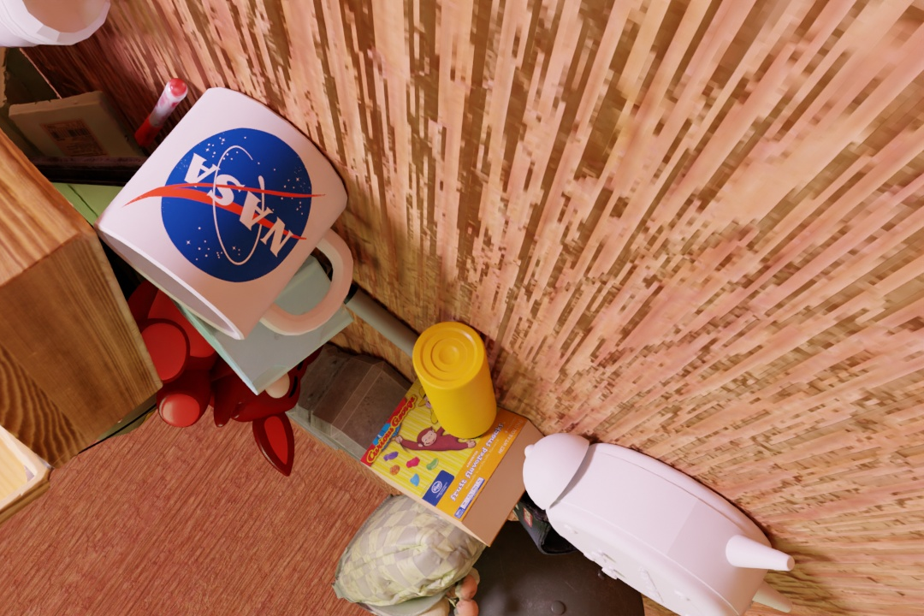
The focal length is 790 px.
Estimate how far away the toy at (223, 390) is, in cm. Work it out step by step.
Edges: (127, 299), (306, 370)
Physical size parallel to the image plane: about 16.5 cm
Apparent size = sqrt((306 - 127)^2 + (370 - 299)^2) = 193 px
Distance = focal length * physical size / apparent size = 790 * 16.5 / 193 = 67.5 cm
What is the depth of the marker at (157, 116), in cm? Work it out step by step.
Edges: (183, 80), (136, 142)
Physical size parallel to the image plane: about 4.6 cm
Apparent size = sqrt((183 - 136)^2 + (142 - 80)^2) = 78 px
Distance = focal length * physical size / apparent size = 790 * 4.6 / 78 = 46.6 cm
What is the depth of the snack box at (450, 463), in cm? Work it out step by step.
Edges: (392, 412), (523, 492)
Physical size parallel to the image plane: about 12.0 cm
Apparent size = sqrt((523 - 392)^2 + (492 - 412)^2) = 153 px
Distance = focal length * physical size / apparent size = 790 * 12.0 / 153 = 62.0 cm
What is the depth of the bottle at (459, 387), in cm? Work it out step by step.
Edges: (442, 322), (466, 438)
Physical size parallel to the image plane: about 7.9 cm
Apparent size = sqrt((466 - 442)^2 + (438 - 322)^2) = 118 px
Distance = focal length * physical size / apparent size = 790 * 7.9 / 118 = 52.9 cm
